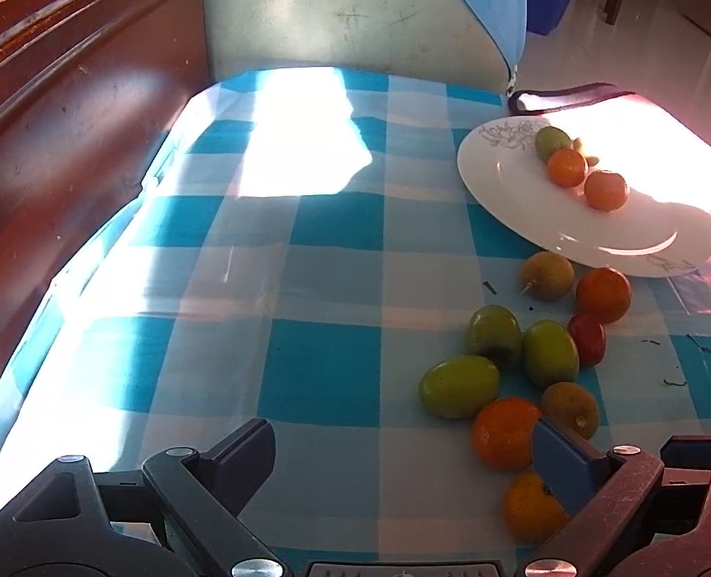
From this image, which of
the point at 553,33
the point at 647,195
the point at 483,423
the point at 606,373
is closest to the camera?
the point at 483,423

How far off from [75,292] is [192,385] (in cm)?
10.7

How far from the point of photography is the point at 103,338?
0.819 ft

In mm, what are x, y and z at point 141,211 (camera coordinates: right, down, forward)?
(-151, -54, 327)

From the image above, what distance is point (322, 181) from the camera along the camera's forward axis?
13.58 inches

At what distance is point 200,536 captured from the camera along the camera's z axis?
0.07m

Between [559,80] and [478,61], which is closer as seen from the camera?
[478,61]

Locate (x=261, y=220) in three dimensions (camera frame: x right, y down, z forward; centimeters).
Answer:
(-6.0, -4.3, 31.5)

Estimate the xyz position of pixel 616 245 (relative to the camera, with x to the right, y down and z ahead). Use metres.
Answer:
(0.170, -0.029, 0.296)

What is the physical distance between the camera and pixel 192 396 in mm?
227

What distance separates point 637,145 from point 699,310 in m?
0.19

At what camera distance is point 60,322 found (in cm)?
25.3

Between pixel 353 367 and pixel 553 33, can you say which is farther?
pixel 553 33

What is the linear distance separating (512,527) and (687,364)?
15.1 cm

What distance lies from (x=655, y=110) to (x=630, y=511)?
46.1cm

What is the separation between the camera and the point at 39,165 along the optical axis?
0.742ft

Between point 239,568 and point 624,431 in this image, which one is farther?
point 624,431

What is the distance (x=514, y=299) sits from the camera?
270mm

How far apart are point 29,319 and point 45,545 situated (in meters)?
0.22

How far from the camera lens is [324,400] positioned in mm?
226

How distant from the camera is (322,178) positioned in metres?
0.35

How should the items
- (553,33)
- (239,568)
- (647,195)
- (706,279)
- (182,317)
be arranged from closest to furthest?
(239,568)
(182,317)
(706,279)
(647,195)
(553,33)

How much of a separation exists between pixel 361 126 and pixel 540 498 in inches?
12.79
